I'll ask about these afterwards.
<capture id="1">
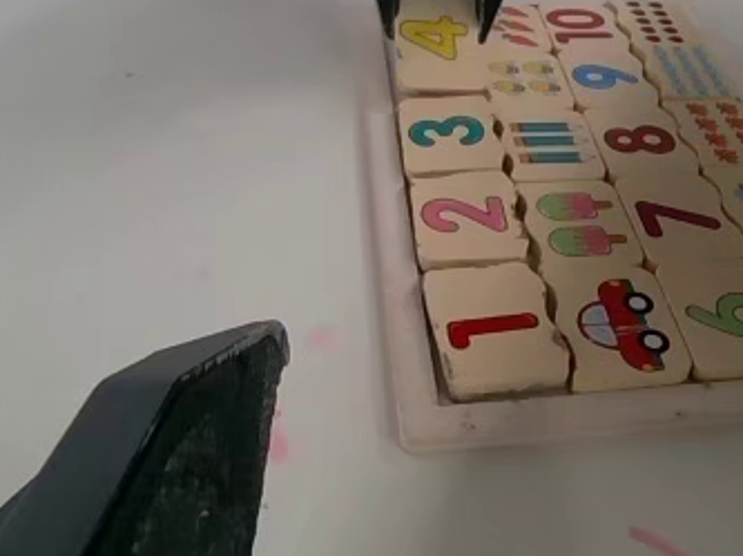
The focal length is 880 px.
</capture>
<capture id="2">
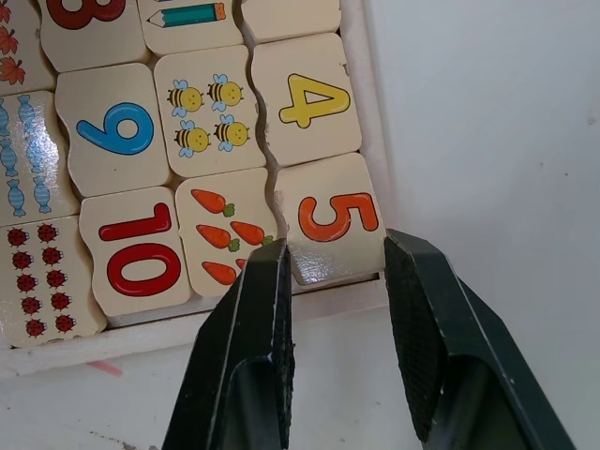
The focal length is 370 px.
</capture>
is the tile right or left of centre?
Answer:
left
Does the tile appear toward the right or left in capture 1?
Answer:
right
